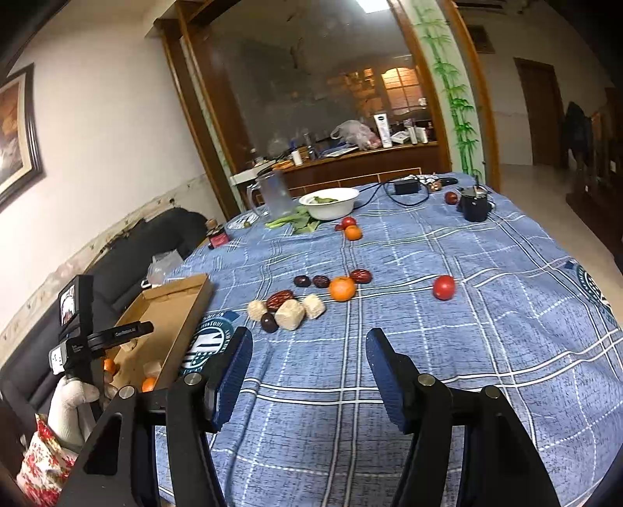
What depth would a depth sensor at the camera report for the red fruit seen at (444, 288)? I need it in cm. 24.8 cm
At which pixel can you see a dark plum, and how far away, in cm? (269, 323), 30.4 cm
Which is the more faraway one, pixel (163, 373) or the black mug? The black mug
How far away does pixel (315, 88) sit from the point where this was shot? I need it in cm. 101.2 cm
